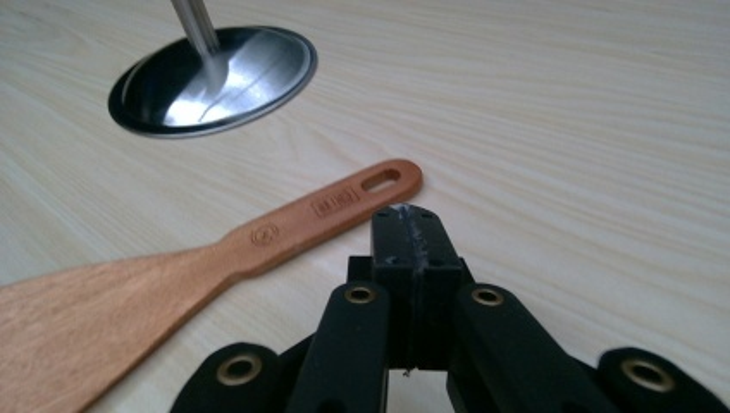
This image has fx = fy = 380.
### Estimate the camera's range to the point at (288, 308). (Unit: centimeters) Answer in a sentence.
The estimated depth of the point at (288, 308) from the camera is 14.6 centimeters.

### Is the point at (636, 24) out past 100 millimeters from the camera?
yes

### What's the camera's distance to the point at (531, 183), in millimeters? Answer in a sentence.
The point at (531, 183) sits 176 millimeters from the camera.

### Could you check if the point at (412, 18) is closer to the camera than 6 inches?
no

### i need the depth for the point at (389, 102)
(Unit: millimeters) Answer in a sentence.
The point at (389, 102) sits 229 millimeters from the camera.

